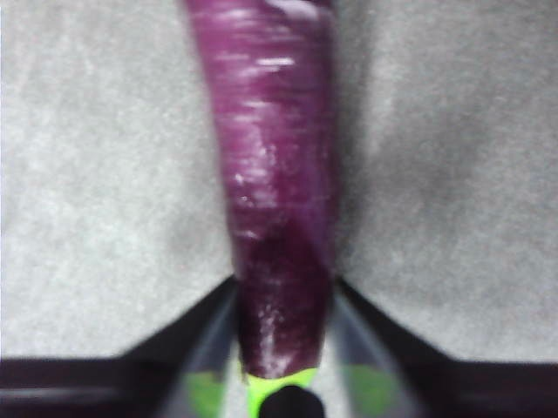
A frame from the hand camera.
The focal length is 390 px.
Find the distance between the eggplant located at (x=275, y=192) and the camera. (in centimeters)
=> 9.8 centimeters
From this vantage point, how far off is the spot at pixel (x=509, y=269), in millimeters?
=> 126 millimeters
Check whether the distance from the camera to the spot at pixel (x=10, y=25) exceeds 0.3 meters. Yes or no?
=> no
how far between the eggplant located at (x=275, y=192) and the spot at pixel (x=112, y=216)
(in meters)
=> 0.073 meters
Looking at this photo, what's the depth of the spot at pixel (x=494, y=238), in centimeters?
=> 12.5 centimeters
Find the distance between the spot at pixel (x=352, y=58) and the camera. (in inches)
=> 4.8 inches
